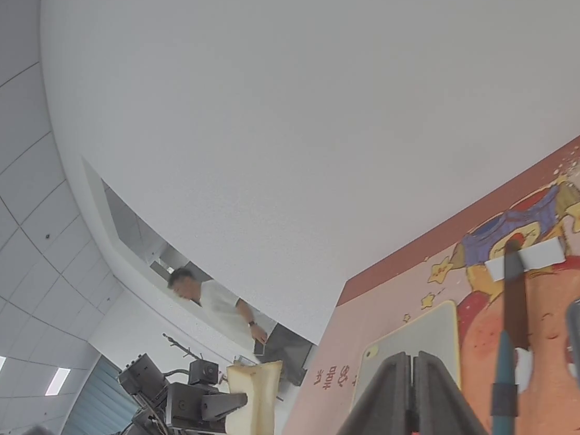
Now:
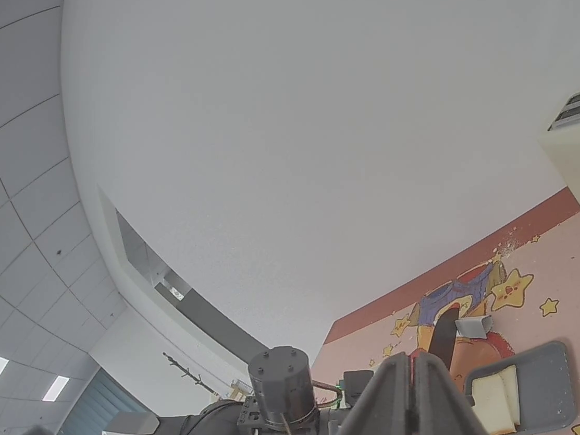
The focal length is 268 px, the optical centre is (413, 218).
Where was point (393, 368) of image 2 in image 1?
on the gripper
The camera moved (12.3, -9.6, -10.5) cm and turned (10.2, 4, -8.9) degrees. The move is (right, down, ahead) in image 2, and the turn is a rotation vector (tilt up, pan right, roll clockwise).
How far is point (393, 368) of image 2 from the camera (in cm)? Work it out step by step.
In image 1: it moves with the camera, so can't triangulate
Depth by eye ≈ 7.8 cm
